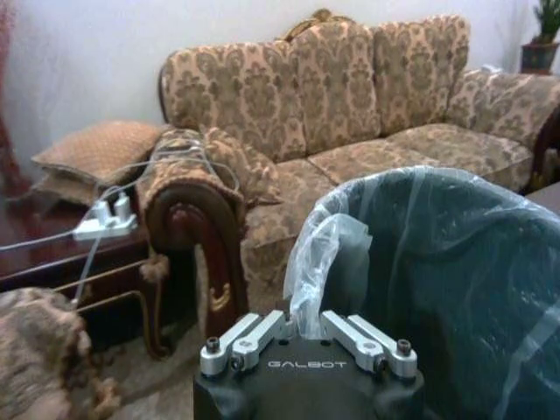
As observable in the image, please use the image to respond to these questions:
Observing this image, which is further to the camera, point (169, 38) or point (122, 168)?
point (169, 38)

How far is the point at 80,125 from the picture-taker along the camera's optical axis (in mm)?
1674

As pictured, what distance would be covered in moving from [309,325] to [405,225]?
0.509ft

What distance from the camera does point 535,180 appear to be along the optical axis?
166.9 centimetres

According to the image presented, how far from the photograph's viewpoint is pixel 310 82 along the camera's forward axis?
1.755 m

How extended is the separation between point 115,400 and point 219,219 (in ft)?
1.803

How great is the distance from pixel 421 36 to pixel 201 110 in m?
1.503

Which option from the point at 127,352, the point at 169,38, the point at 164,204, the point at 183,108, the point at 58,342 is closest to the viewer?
the point at 58,342

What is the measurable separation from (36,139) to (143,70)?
667 millimetres

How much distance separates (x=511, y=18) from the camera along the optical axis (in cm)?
254.0

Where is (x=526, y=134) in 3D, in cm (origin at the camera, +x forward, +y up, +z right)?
(160.9, 33.0, 138.4)

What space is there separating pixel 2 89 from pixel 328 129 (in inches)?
69.71

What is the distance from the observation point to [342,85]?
181.0 cm

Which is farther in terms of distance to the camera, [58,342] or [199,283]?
[199,283]

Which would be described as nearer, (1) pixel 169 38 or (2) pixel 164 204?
(2) pixel 164 204

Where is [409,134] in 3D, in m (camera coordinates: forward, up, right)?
(1.910, 0.391, 0.845)

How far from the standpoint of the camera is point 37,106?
158.0cm

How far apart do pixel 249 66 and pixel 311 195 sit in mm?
705

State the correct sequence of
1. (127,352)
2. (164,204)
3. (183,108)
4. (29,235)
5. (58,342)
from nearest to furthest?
(58,342), (164,204), (29,235), (127,352), (183,108)

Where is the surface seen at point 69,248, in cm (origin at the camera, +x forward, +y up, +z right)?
(108.3, -10.8, -82.2)

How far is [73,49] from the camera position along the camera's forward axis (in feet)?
5.130

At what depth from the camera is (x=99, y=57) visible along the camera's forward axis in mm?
1610

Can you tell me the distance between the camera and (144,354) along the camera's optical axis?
1.365 metres
